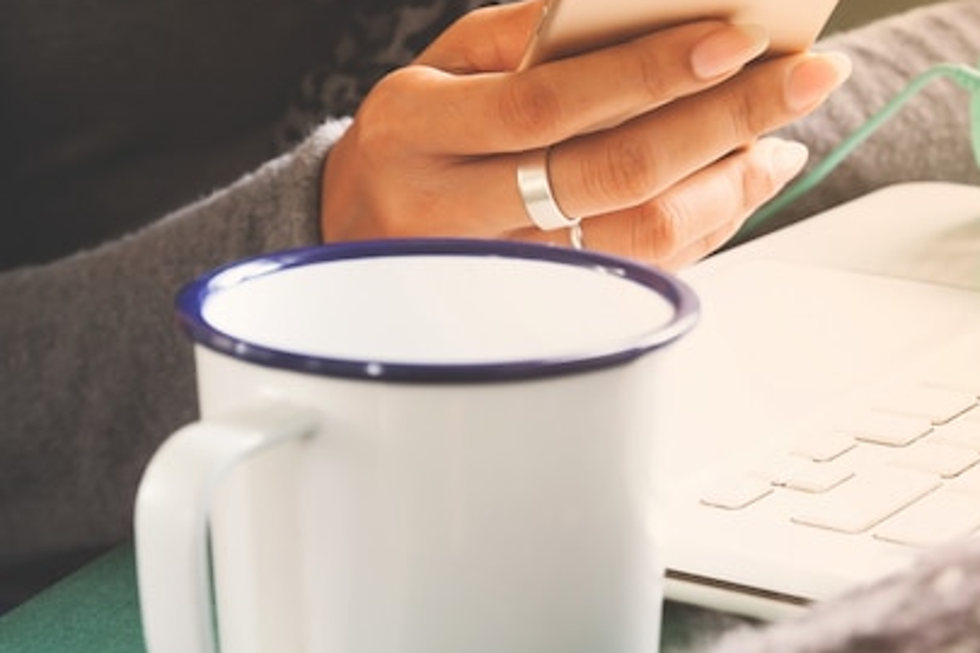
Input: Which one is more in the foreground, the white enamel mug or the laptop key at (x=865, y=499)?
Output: The white enamel mug
